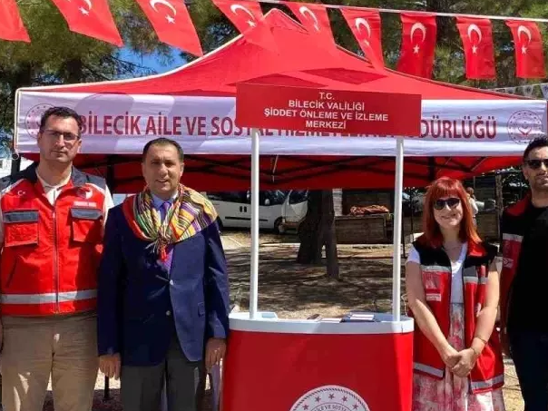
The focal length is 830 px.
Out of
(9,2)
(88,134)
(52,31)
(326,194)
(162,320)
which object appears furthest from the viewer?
(326,194)

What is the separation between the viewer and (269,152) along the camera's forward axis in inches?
190

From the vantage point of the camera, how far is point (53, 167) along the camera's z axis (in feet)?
12.0

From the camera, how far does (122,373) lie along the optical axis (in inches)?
141

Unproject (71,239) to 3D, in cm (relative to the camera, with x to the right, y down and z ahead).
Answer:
(-87, 15, 361)

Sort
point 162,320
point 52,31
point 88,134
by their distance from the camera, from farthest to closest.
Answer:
1. point 52,31
2. point 88,134
3. point 162,320

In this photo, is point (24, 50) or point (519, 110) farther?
point (24, 50)

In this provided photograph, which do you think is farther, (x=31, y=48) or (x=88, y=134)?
(x=31, y=48)

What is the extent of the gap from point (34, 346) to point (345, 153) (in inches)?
84.8

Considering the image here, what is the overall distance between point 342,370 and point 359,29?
4472 mm

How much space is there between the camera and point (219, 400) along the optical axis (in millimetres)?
5384

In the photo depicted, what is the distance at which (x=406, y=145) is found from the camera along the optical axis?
4.87 m

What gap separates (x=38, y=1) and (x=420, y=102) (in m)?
5.50

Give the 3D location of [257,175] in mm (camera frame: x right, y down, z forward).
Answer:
(-74, -135, 3759)

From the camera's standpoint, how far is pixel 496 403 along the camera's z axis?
3715 mm

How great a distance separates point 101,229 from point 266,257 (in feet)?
47.7

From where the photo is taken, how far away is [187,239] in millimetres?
3576

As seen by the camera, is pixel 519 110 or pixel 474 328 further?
pixel 519 110

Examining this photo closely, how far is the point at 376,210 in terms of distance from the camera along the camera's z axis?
71.1 feet

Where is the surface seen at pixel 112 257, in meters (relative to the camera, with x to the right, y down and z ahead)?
(-0.68, 0.22, 3.55)

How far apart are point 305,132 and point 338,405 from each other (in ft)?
4.00

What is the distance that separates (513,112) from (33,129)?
2.73 m

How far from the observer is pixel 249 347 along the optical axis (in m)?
3.67
